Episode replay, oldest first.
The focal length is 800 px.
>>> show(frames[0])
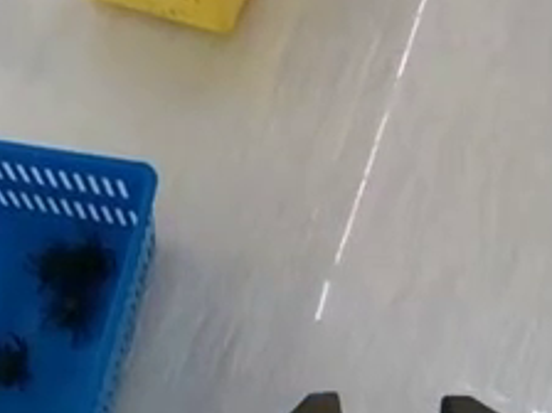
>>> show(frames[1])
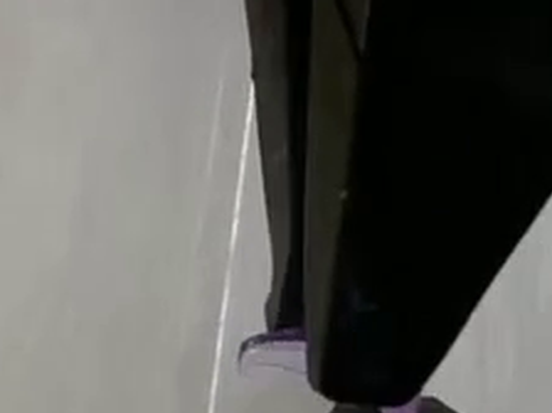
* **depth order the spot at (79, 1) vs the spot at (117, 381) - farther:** the spot at (79, 1)
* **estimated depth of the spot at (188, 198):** 31.1 cm
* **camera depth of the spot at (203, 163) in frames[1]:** 32.0 cm
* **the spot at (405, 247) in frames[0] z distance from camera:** 39.5 cm
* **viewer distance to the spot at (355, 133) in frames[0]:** 42.3 cm
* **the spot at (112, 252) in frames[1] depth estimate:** 29.9 cm
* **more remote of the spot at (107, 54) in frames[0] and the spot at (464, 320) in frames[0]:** the spot at (107, 54) in frames[0]
